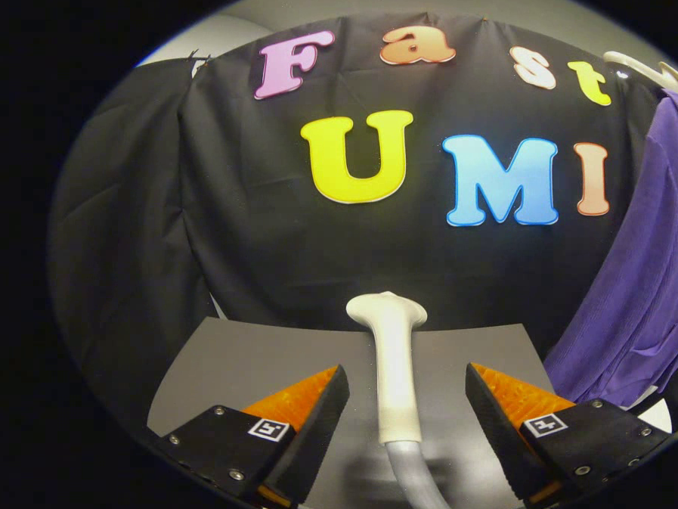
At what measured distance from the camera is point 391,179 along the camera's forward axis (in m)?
0.66

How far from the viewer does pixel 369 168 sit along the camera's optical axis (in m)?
0.67

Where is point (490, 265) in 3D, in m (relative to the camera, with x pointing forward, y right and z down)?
(0.657, 0.462, 0.034)

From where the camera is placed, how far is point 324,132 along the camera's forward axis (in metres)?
0.64

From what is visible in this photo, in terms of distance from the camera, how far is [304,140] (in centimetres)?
65.1

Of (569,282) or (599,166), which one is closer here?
(599,166)

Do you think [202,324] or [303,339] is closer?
[303,339]

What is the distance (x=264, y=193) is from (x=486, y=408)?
764 mm

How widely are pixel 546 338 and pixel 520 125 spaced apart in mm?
935

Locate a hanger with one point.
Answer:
(664, 78)

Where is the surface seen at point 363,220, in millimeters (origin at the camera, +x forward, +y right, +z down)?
(721, 68, -115)

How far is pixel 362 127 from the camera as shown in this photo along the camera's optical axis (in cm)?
62.0

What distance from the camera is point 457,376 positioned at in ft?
0.71

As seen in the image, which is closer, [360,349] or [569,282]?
[360,349]

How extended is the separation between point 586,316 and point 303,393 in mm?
322

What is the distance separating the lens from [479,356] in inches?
9.17

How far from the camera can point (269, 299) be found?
2.850 feet

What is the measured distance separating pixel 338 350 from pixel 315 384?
185 millimetres
